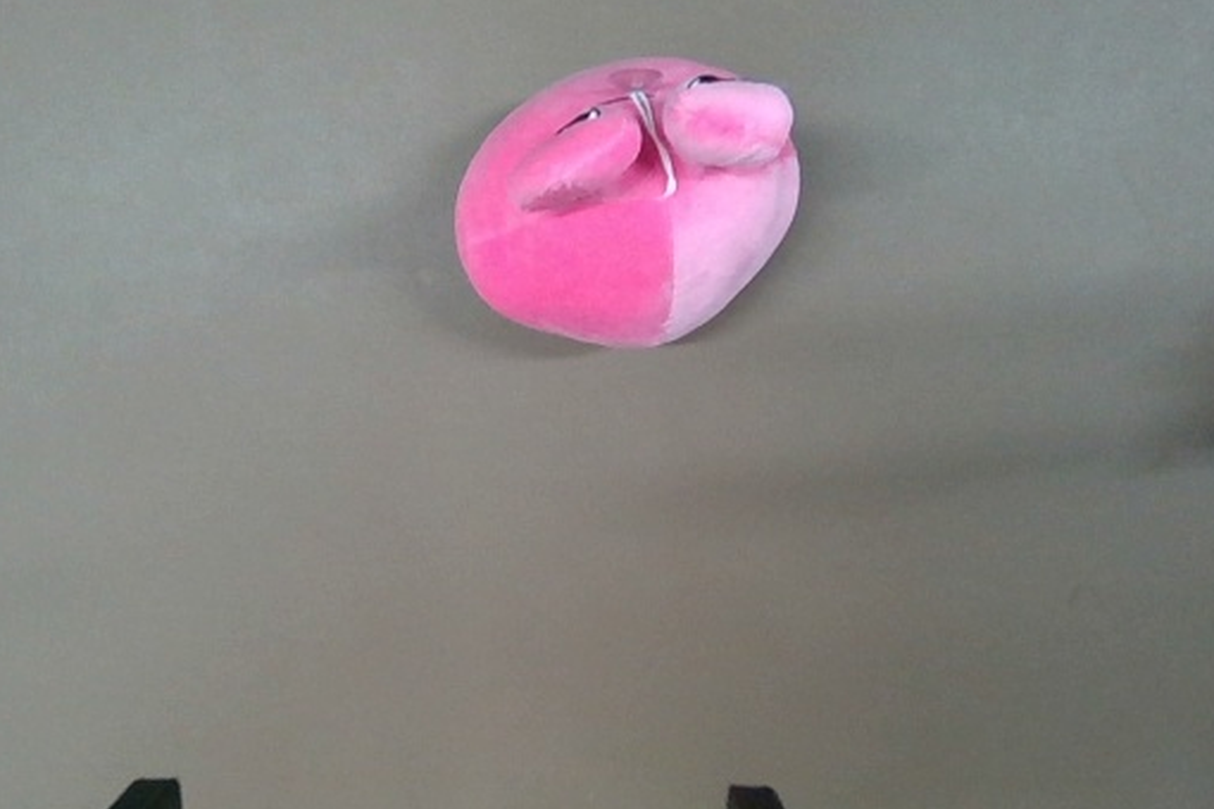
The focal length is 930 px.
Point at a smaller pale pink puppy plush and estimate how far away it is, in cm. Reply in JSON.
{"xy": [631, 193], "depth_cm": 41.4}
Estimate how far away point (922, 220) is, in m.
0.573
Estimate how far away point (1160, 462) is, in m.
0.601
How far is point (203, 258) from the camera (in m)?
0.601
